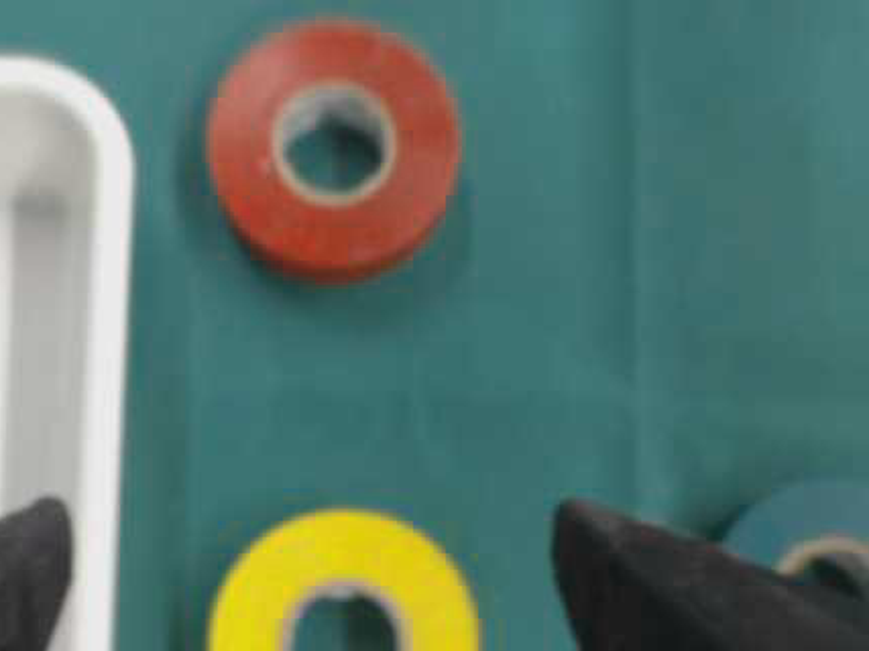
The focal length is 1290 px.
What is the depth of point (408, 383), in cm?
39.6
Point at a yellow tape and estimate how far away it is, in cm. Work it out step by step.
Pixel: (344, 645)
Edge pixels: (210, 646), (479, 646)
Size in the image = 479 − 210 = 269 px
Physical size ≈ 7.6 cm
Distance = focal length × physical size / size in the image = 1290 × 7.6 / 269 = 36.4 cm
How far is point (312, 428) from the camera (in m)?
0.394
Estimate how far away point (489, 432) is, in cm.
39.3
